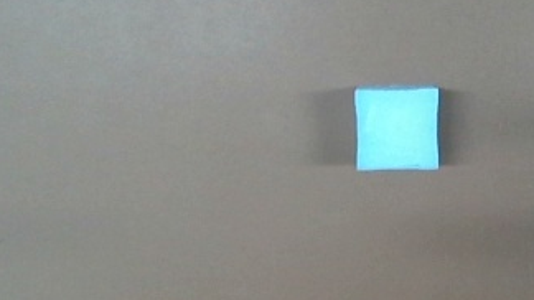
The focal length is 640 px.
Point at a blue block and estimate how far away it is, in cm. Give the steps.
Location: (394, 114)
Edge pixels: (397, 88), (397, 168)
Span in pixels = 168 - 88 = 80 px
True span ~ 6.0 cm
Distance from the camera = focal length * true span / span in pixels = 640 * 6.0 / 80 = 48.0 cm
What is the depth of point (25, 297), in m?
0.567
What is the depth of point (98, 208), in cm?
54.9
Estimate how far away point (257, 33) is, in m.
0.516
